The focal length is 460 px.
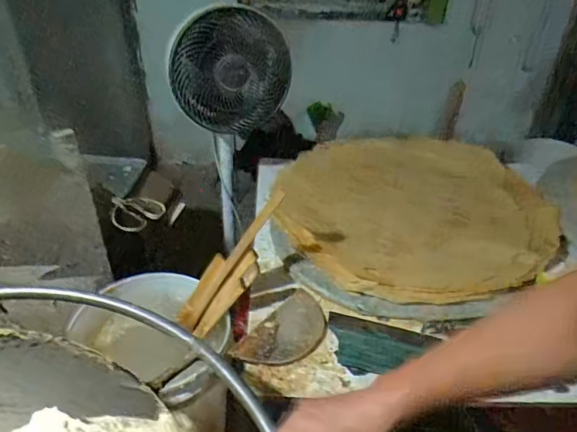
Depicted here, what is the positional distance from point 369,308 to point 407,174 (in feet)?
1.59

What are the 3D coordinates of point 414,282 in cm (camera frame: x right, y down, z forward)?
(24.7, 13.0, 91.2)

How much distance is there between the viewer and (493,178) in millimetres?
1262

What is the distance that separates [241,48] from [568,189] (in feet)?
3.01

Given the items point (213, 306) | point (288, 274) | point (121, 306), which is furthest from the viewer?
point (288, 274)

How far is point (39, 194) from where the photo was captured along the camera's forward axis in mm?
881

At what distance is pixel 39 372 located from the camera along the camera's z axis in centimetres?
53.4

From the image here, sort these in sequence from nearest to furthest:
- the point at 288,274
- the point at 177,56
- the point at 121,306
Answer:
the point at 121,306 < the point at 288,274 < the point at 177,56

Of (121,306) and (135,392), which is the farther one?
(121,306)

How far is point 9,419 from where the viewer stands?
1.593 ft

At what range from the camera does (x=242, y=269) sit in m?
0.84

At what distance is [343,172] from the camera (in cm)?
125.1

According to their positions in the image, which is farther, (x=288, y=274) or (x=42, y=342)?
(x=288, y=274)

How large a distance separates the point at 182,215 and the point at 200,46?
789 millimetres

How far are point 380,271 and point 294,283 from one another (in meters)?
0.17

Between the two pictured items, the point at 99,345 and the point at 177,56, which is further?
the point at 177,56

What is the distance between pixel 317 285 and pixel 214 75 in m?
0.56

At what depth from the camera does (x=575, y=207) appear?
1.14 metres

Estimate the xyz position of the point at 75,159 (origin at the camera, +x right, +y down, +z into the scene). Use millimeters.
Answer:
(-399, -107, 866)

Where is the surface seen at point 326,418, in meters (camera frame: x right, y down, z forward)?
(0.036, 0.191, 0.438)

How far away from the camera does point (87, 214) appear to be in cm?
93.3

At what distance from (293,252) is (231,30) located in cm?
49.9

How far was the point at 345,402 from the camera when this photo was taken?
17.43 inches
